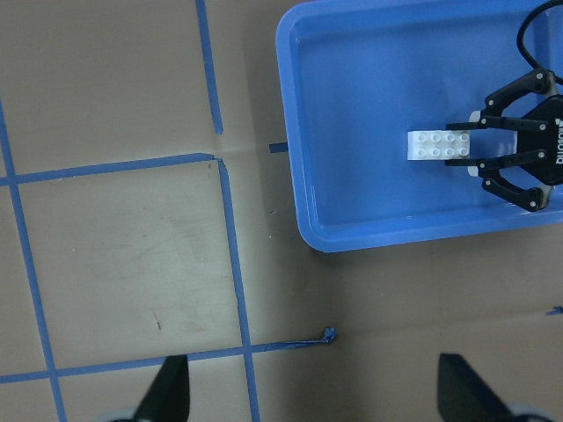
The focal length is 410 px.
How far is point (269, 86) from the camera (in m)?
0.459
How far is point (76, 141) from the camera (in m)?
0.461
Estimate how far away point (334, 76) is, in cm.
45.9
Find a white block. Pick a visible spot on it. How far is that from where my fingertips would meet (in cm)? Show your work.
Where the fingertips would meet: pixel (315, 358), depth ≈ 16.0 cm
White block: pixel (427, 144), depth ≈ 45.3 cm
Ahead = object depth - fingertip depth = 45.3 - 16.0 = 29.3 cm
Right of the fingertips ≈ 14.7 cm
Down from the fingertips ≈ -13.3 cm
Straight-line distance = sqrt(ahead^2 + right^2 + down^2) = sqrt(29.3^2 + 14.7^2 + (-13.3)^2) = 35.4 cm
